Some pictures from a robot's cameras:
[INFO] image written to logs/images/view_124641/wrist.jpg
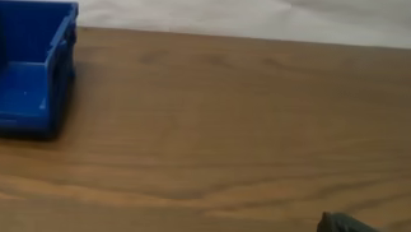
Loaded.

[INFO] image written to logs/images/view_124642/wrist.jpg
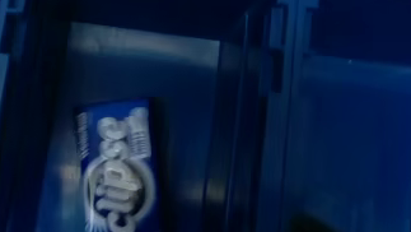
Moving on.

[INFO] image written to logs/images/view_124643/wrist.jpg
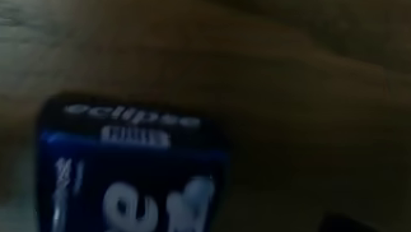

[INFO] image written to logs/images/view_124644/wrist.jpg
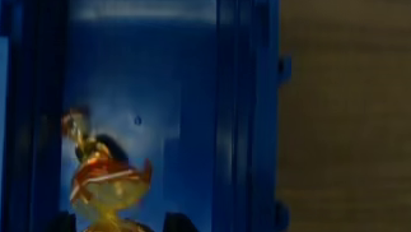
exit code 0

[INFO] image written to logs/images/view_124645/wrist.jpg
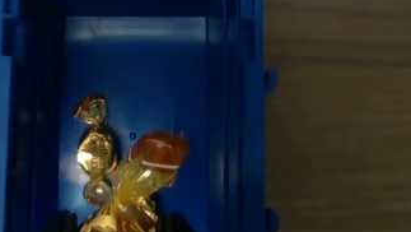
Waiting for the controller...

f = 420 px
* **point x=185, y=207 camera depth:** 23.1 centimeters
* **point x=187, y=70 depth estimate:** 23.5 centimeters
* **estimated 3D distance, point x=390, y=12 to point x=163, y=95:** 14.0 centimeters
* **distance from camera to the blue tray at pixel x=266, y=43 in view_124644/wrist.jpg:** 15.0 centimeters
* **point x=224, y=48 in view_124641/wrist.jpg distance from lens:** 58.5 centimeters
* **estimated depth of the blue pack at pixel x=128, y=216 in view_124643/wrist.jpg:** 8.3 centimeters
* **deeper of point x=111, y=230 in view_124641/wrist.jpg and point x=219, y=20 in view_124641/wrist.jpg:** Point x=219, y=20 in view_124641/wrist.jpg
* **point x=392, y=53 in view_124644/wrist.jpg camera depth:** 24.5 centimeters
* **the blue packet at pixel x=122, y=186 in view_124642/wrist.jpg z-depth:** 18.4 centimeters
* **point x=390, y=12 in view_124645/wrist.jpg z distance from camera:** 26.1 centimeters
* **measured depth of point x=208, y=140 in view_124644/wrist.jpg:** 22.6 centimeters
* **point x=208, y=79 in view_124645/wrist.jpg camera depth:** 23.1 centimeters
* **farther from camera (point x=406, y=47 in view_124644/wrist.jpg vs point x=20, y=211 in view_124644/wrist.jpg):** Point x=406, y=47 in view_124644/wrist.jpg
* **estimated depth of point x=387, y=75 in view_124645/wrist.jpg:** 25.8 centimeters
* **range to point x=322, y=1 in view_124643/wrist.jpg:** 10.0 centimeters
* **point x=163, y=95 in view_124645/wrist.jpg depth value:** 23.2 centimeters
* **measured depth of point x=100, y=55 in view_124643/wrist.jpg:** 9.4 centimeters
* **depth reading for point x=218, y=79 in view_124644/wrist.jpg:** 22.1 centimeters
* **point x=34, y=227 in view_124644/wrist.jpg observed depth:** 17.3 centimeters
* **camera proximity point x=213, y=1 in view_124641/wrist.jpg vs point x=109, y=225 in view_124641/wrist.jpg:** Point x=109, y=225 in view_124641/wrist.jpg
